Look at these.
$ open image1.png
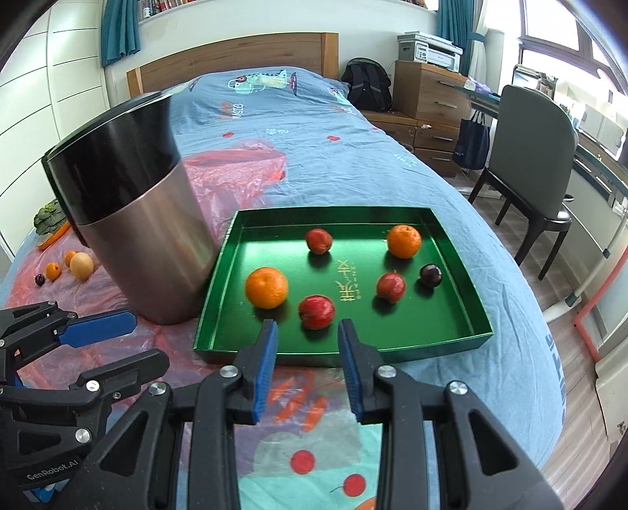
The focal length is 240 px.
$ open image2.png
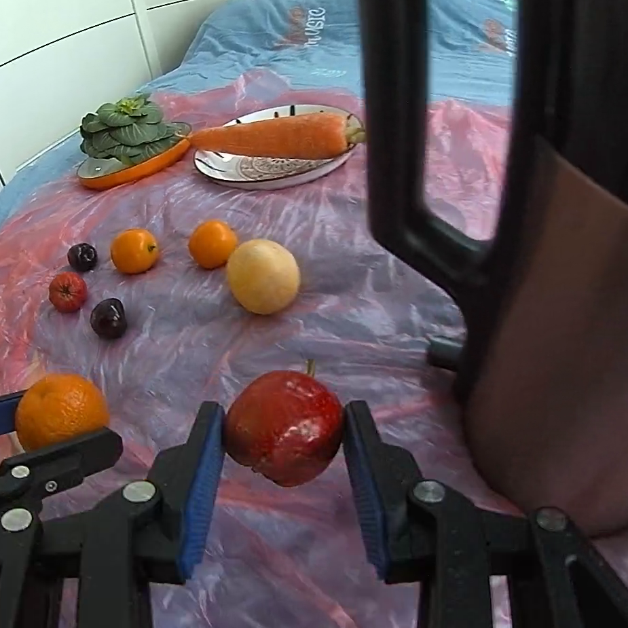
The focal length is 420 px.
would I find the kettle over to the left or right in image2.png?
Right.
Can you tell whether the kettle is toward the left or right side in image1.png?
Left.
